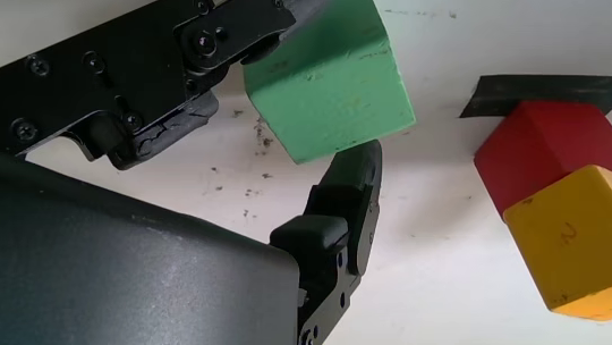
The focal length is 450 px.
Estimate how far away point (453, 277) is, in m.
0.392
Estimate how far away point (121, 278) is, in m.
0.062
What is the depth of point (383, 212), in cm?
30.5
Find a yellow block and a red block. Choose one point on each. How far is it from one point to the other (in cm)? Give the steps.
Yellow block: pixel (563, 225), depth ≈ 19.4 cm
Red block: pixel (545, 140), depth ≈ 20.8 cm
Offset in the image plane ≈ 3.8 cm
Depth offset = 20.8 - 19.4 = 1.4 cm
Straight-line distance = √(offset in the image plane² + depth offset²) = √(3.8² + 1.4²) = 4.0 cm
